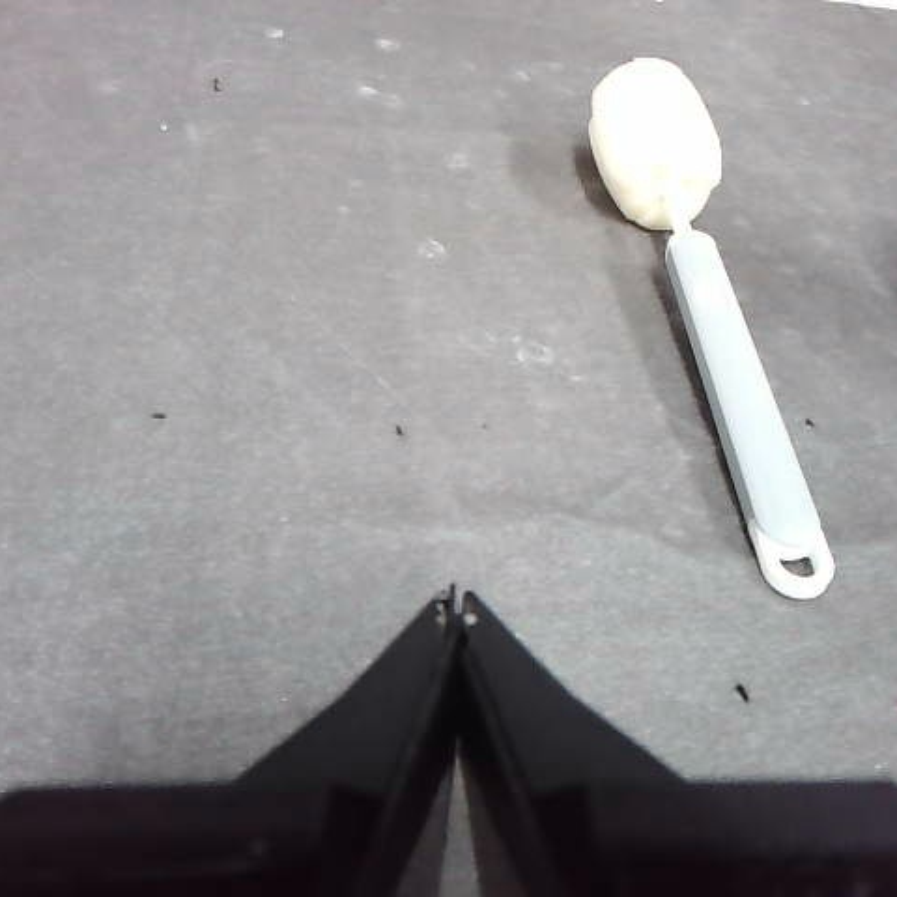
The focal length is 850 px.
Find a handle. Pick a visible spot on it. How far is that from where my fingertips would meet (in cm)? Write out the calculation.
Where the fingertips would meet: pixel (455, 621), depth ≈ 13.3 cm
Handle: pixel (763, 462), depth ≈ 26.3 cm
Ahead = object depth - fingertip depth = 26.3 - 13.3 = 13.0 cm
Right of the fingertips ≈ 9.5 cm
Down from the fingertips ≈ -2.3 cm
Straight-line distance = √(ahead² + right² + down²) = √(13.0² + 9.5² + (-2.3)²) = 16.3 cm
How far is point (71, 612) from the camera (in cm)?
20.8
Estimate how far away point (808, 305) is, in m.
0.361
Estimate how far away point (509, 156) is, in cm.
42.6
